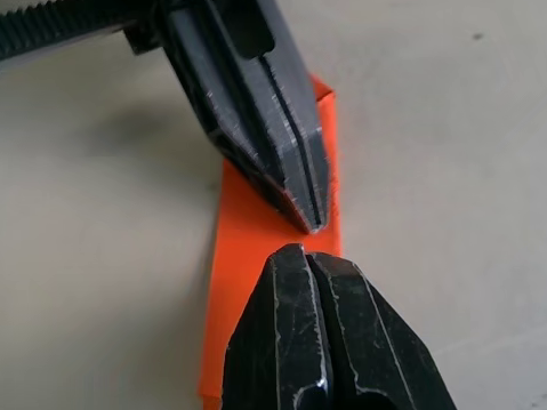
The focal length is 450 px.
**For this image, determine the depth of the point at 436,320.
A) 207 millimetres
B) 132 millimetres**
B) 132 millimetres

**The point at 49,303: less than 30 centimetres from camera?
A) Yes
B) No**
A) Yes

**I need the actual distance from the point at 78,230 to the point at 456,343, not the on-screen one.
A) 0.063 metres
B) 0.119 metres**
B) 0.119 metres

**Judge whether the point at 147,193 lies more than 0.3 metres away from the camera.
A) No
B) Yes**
A) No

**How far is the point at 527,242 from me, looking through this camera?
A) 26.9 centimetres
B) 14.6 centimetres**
B) 14.6 centimetres

